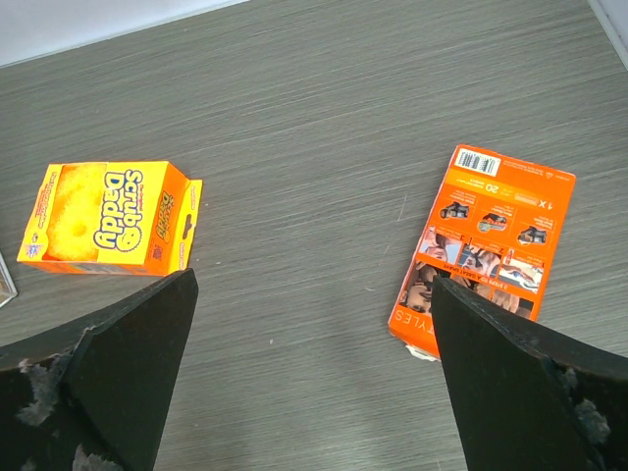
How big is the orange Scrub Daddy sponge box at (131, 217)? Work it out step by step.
Real size ≈ 15.4 cm
Opposite edges: (31, 215), (195, 219)
Size in pixels = √((195 − 31)² + (219 − 215)²) = 164 px
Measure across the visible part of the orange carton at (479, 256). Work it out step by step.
Real size ≈ 10.0 cm
Opposite edges: (421, 237), (546, 279)
Size in pixels = √((546 − 421)² + (279 − 237)²) = 132 px
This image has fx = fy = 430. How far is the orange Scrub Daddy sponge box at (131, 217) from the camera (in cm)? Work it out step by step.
Distance from the camera = focal length × real size ÷ size in pixels = 430 × 15.4 ÷ 164 = 40.4 cm
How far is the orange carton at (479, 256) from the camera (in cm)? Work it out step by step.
Distance from the camera = focal length × real size ÷ size in pixels = 430 × 10.0 ÷ 132 = 32.6 cm
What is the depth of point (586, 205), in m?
0.363
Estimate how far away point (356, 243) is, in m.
0.385
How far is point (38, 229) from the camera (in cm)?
39.7
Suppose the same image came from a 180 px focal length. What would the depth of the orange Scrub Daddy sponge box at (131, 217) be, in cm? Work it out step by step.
Distance from the camera = focal length × real size ÷ size in pixels = 180 × 15.4 ÷ 164 = 16.9 cm
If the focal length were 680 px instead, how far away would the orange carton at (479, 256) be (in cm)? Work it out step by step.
Distance from the camera = focal length × real size ÷ size in pixels = 680 × 10.0 ÷ 132 = 51.5 cm
